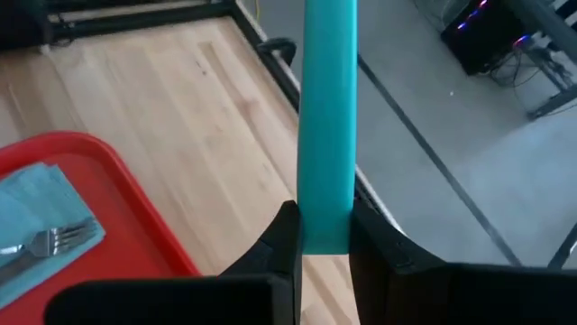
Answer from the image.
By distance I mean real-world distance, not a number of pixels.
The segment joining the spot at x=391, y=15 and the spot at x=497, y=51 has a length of 0.842 m.
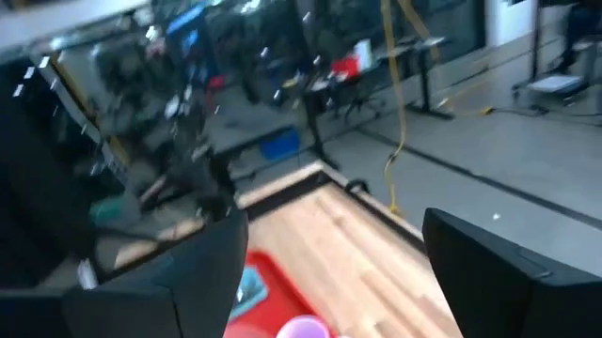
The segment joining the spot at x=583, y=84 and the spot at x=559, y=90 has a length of 0.227 m.
